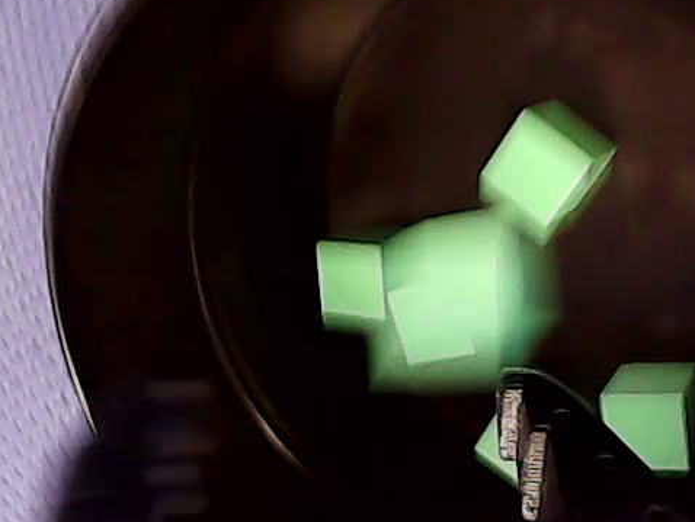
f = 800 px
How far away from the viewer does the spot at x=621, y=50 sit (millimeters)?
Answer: Roughly 183 millimeters.
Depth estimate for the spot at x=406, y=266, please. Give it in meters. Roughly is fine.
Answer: The camera is 0.21 meters from the spot at x=406, y=266.
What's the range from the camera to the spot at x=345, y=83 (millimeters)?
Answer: 219 millimeters from the camera.
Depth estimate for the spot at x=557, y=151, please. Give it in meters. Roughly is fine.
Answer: Somewhere near 0.18 meters.
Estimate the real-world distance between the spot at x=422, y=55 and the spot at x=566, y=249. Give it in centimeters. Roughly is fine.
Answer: That's roughly 6 centimeters.
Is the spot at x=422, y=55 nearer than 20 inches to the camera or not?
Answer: Yep.
